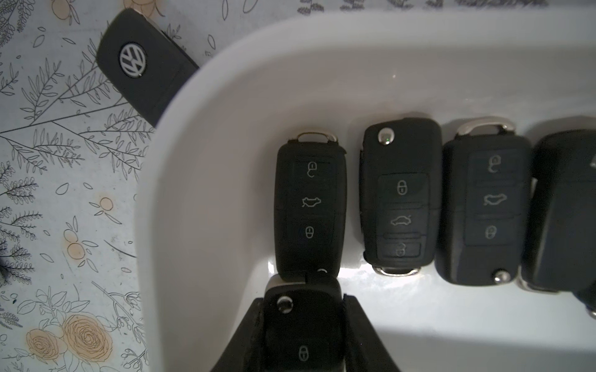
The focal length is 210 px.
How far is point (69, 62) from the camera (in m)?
0.11
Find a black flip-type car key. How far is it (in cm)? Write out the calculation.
Position in the image: (309, 214)
Opposite edges: (274, 205), (345, 205)
Apparent size = 345 - 274 = 71 px
True size ≈ 3.2 cm
Depth = focal length × true size / apparent size = 210 × 3.2 / 71 = 9.5 cm
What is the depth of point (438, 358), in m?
0.12
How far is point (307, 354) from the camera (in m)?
0.08
